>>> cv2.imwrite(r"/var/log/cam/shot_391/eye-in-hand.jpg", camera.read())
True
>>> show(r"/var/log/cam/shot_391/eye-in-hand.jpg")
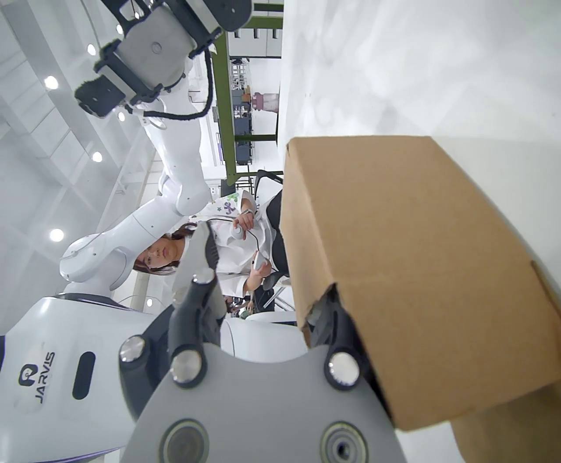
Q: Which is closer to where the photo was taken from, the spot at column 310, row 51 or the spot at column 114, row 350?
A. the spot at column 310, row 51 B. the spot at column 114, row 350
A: A
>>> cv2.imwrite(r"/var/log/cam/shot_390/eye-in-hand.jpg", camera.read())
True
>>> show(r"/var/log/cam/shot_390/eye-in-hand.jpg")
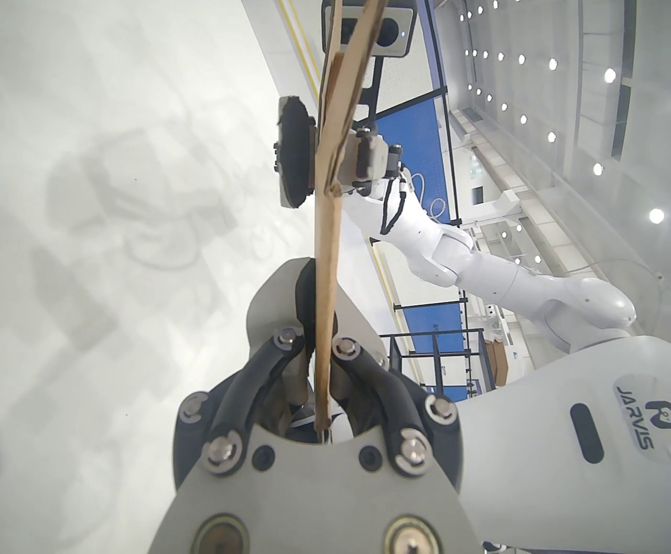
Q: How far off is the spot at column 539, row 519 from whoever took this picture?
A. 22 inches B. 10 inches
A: B
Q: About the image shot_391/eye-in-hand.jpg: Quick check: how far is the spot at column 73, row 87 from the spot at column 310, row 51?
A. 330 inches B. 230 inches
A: B
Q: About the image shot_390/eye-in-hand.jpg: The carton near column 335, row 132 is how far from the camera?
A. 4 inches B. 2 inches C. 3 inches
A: C
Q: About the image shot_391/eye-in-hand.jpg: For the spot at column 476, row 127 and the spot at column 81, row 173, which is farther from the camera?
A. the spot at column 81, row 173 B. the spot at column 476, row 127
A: A
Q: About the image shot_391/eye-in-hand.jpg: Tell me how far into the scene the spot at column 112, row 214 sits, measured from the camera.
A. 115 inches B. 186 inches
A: B
